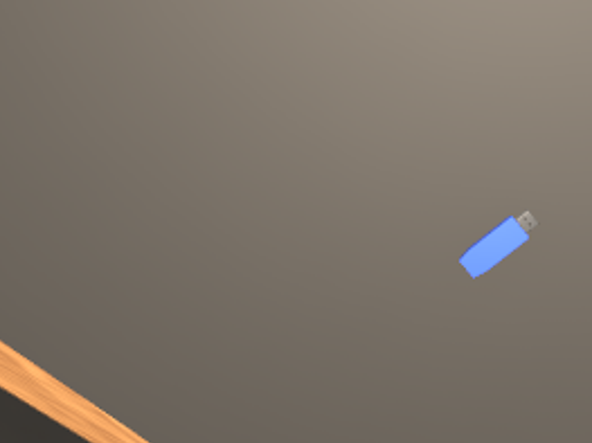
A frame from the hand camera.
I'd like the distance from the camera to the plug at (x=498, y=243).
0.443 m
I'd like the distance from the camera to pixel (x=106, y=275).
0.472 m
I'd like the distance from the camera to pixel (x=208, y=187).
0.459 m
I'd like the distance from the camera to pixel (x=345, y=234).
0.455 m
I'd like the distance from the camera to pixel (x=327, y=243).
0.457 m
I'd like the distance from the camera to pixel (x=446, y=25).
0.434 m
